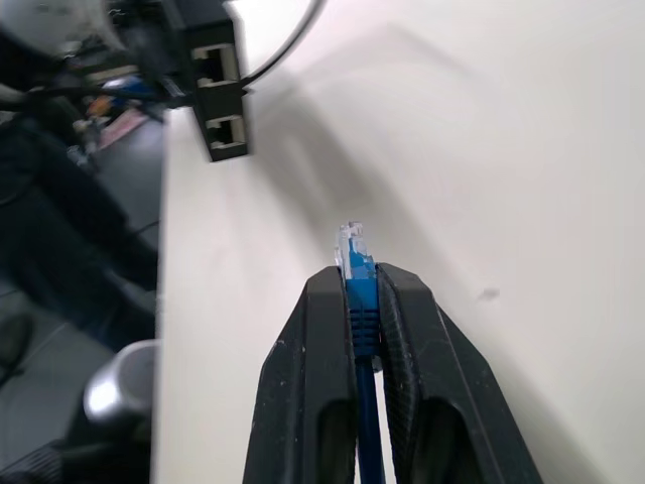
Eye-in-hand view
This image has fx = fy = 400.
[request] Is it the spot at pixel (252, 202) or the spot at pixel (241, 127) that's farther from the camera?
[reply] The spot at pixel (252, 202).
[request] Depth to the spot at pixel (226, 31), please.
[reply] 139 millimetres.
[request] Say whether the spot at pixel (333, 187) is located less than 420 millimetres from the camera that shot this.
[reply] Yes.
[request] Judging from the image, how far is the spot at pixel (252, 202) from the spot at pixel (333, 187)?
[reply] 55 millimetres.
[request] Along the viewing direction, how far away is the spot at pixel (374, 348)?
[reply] 84 millimetres.
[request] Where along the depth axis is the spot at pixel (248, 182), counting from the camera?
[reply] 271 millimetres.
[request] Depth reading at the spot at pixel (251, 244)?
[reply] 238 millimetres.
